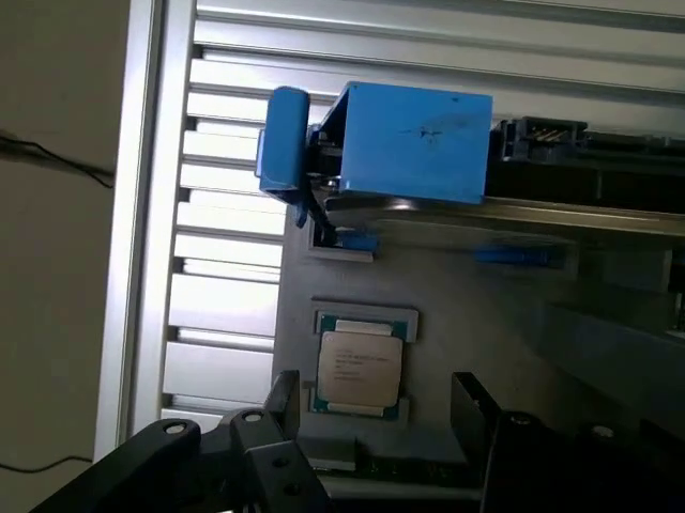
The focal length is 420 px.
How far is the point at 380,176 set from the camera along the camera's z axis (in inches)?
2.86

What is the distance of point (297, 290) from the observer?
8.92 inches

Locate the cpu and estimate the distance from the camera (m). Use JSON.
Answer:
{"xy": [360, 363], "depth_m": 0.214}

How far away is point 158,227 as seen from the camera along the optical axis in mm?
234

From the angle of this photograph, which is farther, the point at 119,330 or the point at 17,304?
the point at 17,304

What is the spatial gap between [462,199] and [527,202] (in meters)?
0.02

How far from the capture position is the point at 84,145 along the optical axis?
1.04m

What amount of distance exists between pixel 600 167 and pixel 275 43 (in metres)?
0.20

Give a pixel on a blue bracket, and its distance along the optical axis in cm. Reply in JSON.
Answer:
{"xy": [412, 139], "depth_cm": 7.3}

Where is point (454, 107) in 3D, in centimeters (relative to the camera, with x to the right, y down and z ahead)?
(2.0, -2.7, 7.3)

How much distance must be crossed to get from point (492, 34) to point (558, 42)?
1.40 inches

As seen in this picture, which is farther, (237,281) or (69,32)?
(69,32)

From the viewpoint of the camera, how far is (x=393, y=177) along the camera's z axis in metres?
0.07

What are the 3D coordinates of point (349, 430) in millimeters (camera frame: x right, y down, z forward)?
(4, 92, 229)

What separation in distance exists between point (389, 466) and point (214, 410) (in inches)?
4.01

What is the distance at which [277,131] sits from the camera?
6.8cm

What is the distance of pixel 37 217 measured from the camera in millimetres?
1050

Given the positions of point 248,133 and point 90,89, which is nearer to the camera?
point 248,133

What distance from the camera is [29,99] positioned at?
1.04 meters
